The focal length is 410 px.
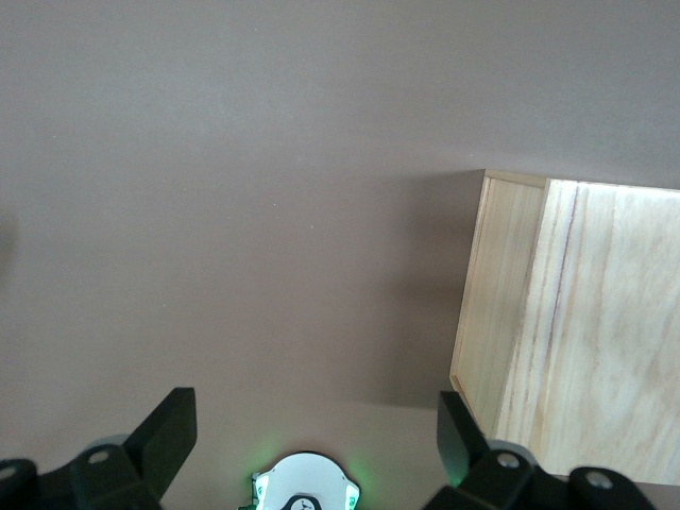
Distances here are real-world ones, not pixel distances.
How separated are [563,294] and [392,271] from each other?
0.268 meters

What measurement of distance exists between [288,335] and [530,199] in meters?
0.423

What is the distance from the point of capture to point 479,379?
1.833 ft

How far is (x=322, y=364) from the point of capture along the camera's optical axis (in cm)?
69.4

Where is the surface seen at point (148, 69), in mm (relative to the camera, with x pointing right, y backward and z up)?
(-280, -587, 273)

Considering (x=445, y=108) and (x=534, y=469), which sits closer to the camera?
(x=534, y=469)

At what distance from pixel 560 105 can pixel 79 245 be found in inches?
30.03

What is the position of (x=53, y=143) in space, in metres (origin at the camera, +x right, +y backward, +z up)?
(-0.438, -0.616, 0.175)

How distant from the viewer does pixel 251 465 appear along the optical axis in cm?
74.7

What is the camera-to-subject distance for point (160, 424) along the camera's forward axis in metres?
0.122

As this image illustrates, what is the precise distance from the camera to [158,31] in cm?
57.4

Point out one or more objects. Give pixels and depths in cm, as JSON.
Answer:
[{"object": "wooden box", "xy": [574, 329], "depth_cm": 44.2}]

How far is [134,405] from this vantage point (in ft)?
2.372

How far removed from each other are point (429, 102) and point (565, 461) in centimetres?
49.7

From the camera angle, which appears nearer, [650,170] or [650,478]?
[650,478]

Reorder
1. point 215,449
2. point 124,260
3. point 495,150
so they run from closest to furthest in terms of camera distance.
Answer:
point 495,150, point 124,260, point 215,449

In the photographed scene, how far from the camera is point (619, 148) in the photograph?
0.595m

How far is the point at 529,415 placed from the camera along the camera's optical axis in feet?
1.543
